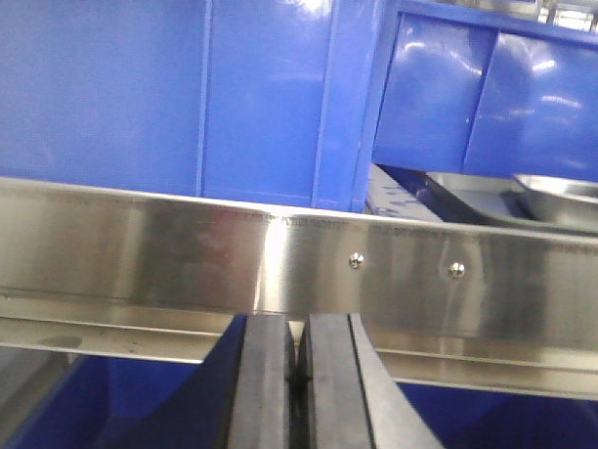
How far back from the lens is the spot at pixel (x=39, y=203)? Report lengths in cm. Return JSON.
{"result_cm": 27.0}
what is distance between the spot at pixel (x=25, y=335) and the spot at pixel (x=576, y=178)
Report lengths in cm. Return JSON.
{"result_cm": 61.7}
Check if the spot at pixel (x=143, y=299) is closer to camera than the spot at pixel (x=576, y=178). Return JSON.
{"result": true}
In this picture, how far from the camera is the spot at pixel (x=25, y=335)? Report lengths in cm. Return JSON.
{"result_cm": 28.1}
